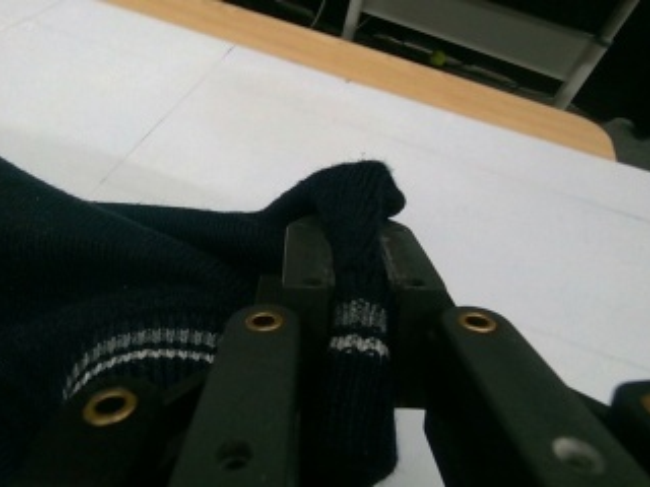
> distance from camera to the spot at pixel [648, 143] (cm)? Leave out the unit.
181
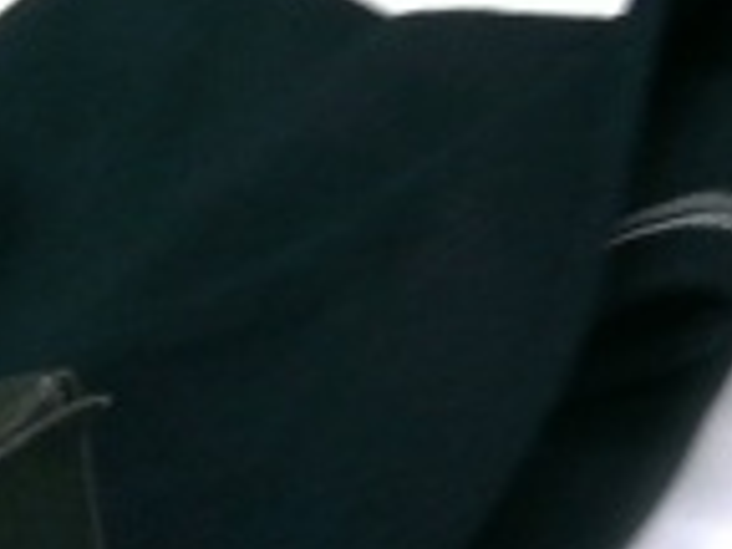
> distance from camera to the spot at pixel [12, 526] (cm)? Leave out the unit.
8
